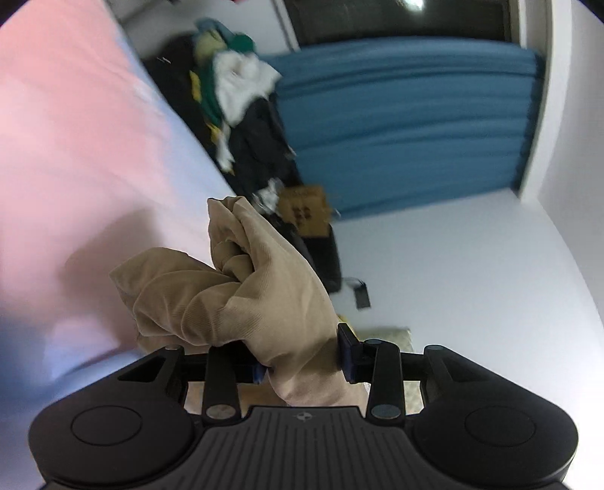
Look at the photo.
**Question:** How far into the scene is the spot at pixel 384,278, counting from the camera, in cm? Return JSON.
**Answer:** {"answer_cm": 175.9}

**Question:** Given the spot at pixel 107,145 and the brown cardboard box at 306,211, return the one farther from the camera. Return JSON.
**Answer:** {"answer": "brown cardboard box at 306,211"}

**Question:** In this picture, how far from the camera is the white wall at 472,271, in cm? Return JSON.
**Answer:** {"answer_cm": 159.0}

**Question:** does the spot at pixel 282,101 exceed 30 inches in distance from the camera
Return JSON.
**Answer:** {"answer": true}

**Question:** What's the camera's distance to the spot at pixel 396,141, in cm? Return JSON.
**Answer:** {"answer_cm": 152.8}

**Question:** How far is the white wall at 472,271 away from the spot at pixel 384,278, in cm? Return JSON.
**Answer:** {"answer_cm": 59.8}

